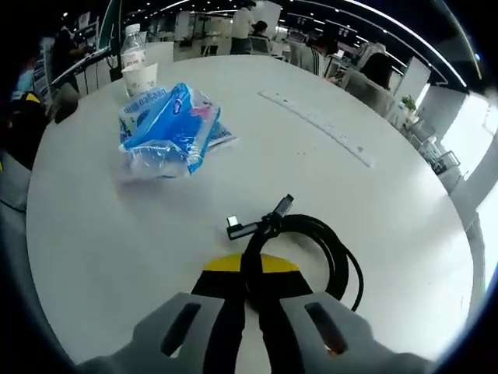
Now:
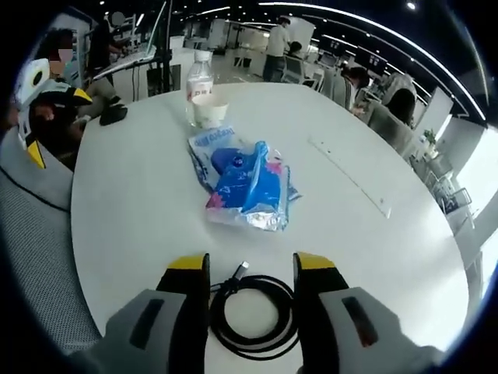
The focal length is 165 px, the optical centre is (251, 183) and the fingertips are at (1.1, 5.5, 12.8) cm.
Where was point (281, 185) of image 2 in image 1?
[202, 126]
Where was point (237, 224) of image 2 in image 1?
[146, 176]
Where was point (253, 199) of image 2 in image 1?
[147, 137]
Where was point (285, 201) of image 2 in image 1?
[203, 141]
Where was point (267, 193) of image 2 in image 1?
[180, 135]
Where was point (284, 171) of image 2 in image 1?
[212, 113]
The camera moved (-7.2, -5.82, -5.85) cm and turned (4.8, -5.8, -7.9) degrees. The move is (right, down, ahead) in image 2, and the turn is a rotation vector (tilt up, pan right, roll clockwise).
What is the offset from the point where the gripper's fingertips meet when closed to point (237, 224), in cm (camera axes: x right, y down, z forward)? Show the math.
Match in image 1: (146, 176)
Lens distortion: too large to triangulate
Estimated depth ≈ 18.9 cm
Right of the camera = (x − centre x) × depth / focal length = (237 − 251) × 18.9 / 165 = -1.6 cm
Down from the camera = (y − centre y) × depth / focal length = (224 − 183) × 18.9 / 165 = 4.7 cm
From the fingertips = (right, down, depth) − fingertips = (-1.6, 4.7, 18.9) − (1.1, 5.5, 12.8) = (-2.7, -0.8, 6.1) cm
If I closed now, would that point be between the fingertips? no
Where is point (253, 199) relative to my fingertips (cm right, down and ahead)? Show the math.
Match in image 1: (147, 137)
Lens distortion: too large to triangulate
Estimated depth ≈ 18.9 cm
Right of the camera = (x − centre x) × depth / focal length = (253 − 251) × 18.9 / 165 = 0.2 cm
Down from the camera = (y − centre y) × depth / focal length = (199 − 183) × 18.9 / 165 = 1.8 cm
From the fingertips = (right, down, depth) − fingertips = (0.2, 1.8, 18.9) − (1.1, 5.5, 12.8) = (-0.9, -3.7, 6.1) cm
If I closed now, would that point be between the fingertips? no
